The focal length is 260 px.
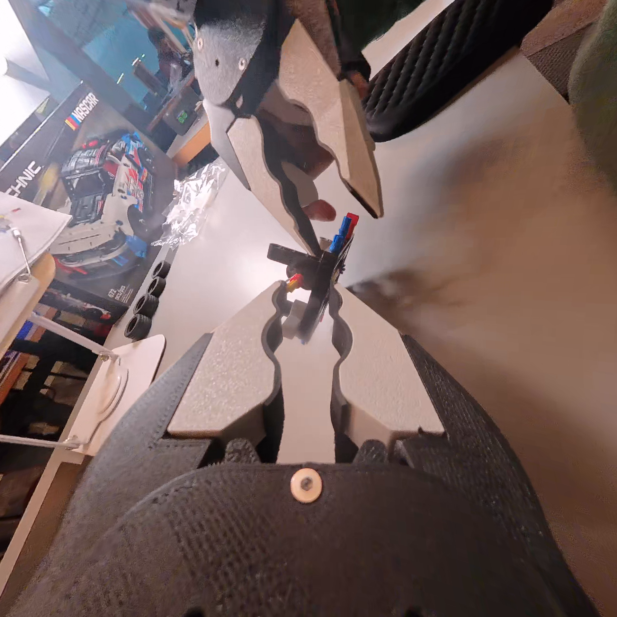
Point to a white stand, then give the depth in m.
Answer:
(127, 377), 0.397 m

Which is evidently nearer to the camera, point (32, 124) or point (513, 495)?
point (513, 495)

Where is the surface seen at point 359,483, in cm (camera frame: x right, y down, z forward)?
(1.0, 3.4, 5.1)

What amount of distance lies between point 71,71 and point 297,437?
0.825 m

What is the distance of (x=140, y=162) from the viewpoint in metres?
0.592

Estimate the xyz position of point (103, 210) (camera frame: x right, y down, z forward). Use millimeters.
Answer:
(-422, -202, 533)

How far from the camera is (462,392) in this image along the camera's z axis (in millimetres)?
74

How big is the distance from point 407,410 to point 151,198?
72.5 cm

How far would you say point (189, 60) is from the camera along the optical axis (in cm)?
110.4

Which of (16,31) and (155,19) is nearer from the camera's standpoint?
(16,31)

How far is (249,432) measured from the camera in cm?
6.8

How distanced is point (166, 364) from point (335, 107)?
35.4 cm

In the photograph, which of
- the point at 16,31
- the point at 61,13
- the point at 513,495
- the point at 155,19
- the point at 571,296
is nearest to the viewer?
the point at 513,495

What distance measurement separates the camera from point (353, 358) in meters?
0.085

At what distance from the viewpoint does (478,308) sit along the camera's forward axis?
15.7 cm

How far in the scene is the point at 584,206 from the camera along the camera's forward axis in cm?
14.7

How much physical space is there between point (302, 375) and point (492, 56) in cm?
33.2

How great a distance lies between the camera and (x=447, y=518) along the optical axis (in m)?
0.046
